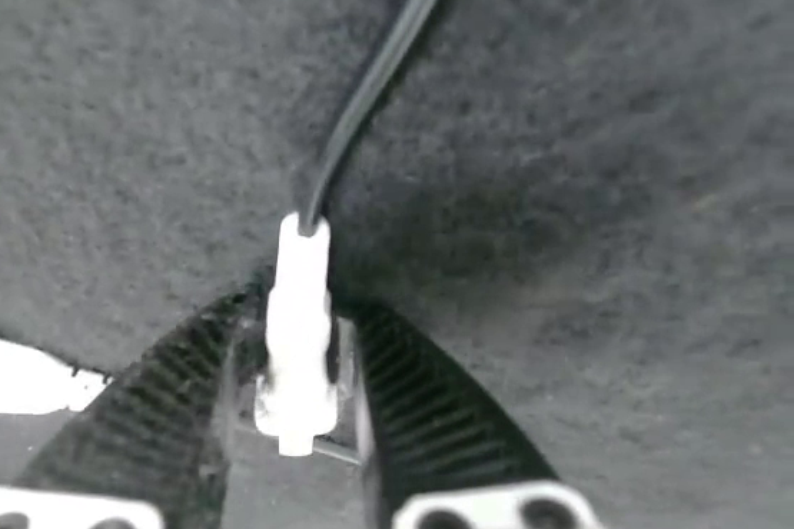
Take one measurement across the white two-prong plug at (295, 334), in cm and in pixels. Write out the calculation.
Real size ≈ 1.2 cm
Endpoints: (265, 334), (331, 334)
Apparent size = 331 - 265 = 66 px
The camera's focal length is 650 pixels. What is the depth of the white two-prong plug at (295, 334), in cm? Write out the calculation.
Distance from the camera = focal length · real size / apparent size = 650 · 1.2 / 66 = 11.8 cm
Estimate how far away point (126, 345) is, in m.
0.15
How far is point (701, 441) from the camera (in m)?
0.14
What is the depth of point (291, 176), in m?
0.10
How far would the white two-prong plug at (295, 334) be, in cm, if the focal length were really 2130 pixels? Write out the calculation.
Distance from the camera = focal length · real size / apparent size = 2130 · 1.2 / 66 = 38.7 cm
